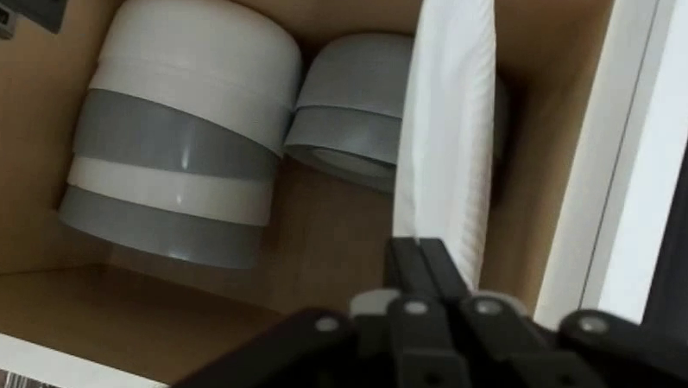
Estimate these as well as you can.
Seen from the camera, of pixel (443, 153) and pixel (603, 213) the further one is pixel (603, 213).
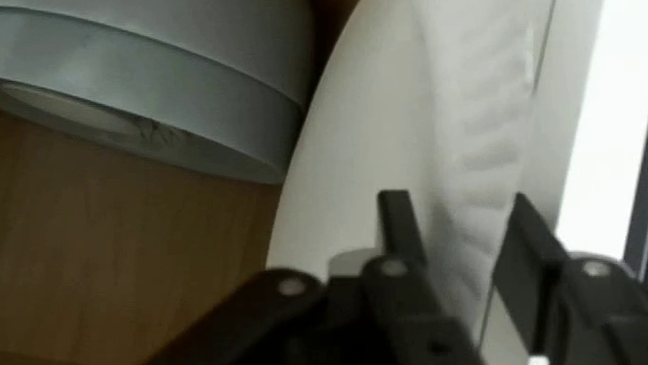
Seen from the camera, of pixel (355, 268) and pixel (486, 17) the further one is pixel (486, 17).
